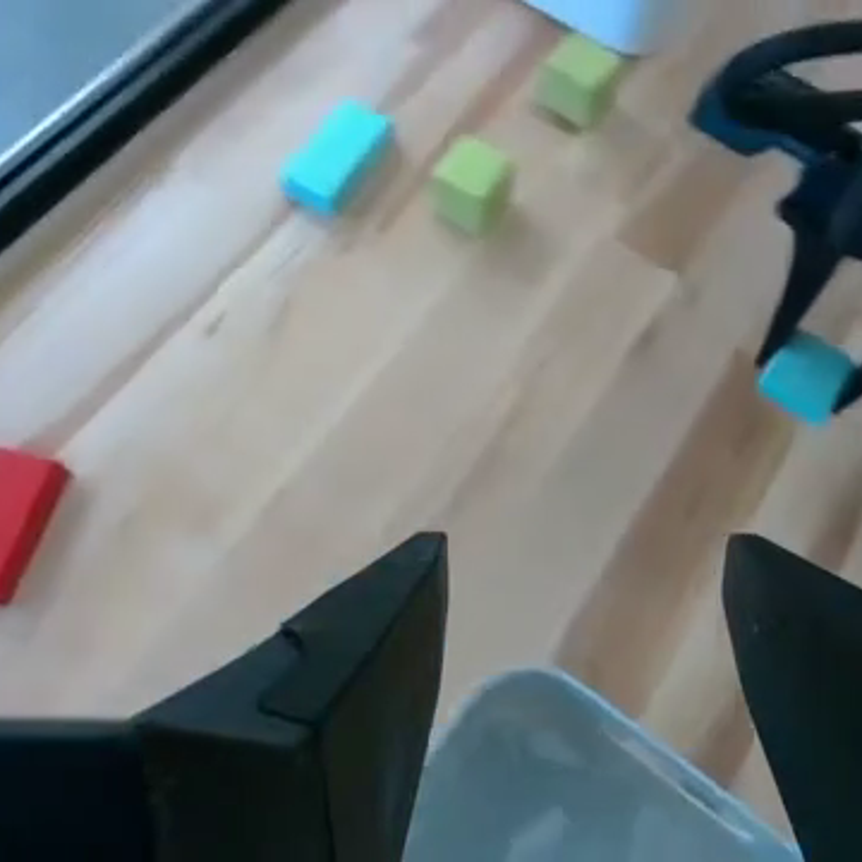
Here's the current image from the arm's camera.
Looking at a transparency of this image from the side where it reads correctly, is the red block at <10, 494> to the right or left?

Left

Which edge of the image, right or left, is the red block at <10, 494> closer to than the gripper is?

Left

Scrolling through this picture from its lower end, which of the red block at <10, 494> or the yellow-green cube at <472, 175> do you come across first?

The red block

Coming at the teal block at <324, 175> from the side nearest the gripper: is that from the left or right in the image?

Right

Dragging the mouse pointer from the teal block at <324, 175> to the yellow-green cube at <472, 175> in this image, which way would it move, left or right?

Right

